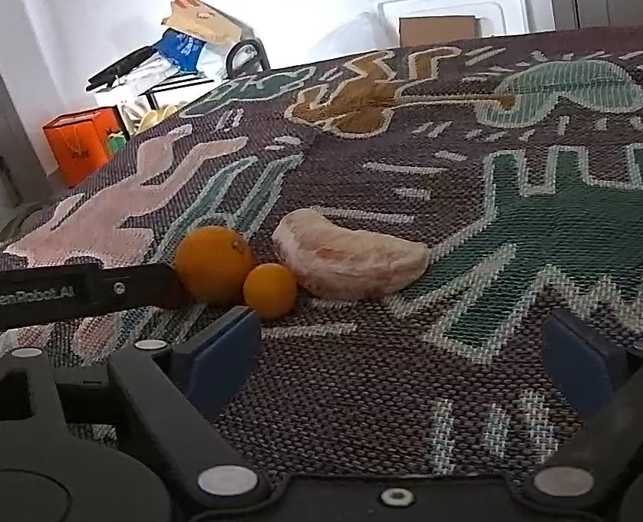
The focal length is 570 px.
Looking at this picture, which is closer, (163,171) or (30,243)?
(30,243)

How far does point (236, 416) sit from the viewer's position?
0.714ft

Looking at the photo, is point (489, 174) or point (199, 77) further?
point (199, 77)

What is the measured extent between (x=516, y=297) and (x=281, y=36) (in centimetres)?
180.6

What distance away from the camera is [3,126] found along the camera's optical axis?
2.399 m

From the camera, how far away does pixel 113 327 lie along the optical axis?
29.0cm

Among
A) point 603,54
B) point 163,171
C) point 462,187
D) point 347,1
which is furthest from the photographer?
point 347,1

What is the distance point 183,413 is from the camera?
3.02 inches

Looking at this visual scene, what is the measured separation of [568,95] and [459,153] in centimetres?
9.6

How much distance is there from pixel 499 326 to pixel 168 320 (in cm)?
15.9

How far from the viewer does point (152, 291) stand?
0.786 feet

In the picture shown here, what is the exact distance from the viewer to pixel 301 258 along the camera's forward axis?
26.5cm

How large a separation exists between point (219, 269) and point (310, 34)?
1706 mm

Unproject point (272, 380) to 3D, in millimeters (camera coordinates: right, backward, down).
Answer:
(-21, -228, 48)

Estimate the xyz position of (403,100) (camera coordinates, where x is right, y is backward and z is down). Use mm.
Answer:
(60, -412, -120)

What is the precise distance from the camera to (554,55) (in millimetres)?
407

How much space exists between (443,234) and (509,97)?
0.152 m

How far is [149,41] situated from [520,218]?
213.7 centimetres

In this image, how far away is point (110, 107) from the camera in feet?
7.106

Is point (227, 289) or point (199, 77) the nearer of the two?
point (227, 289)

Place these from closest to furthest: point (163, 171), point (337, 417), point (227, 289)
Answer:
point (337, 417) < point (227, 289) < point (163, 171)

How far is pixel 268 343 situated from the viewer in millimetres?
247

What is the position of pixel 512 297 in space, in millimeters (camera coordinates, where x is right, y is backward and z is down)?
(76, -222, 16)
